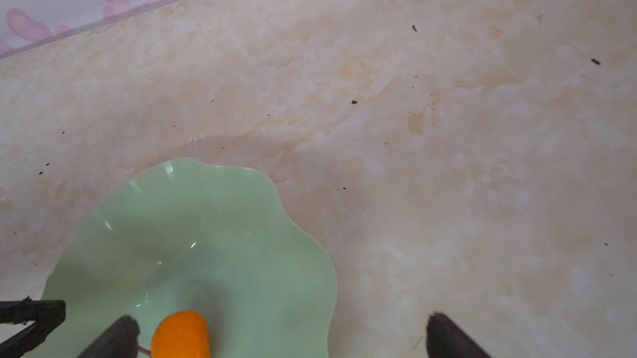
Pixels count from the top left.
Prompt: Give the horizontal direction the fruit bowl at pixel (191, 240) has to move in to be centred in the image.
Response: right

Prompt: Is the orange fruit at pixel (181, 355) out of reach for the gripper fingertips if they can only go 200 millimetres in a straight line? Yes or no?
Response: no

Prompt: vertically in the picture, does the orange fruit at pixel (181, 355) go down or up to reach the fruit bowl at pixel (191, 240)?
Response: up

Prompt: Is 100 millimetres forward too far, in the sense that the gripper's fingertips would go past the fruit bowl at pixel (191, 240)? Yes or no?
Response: no

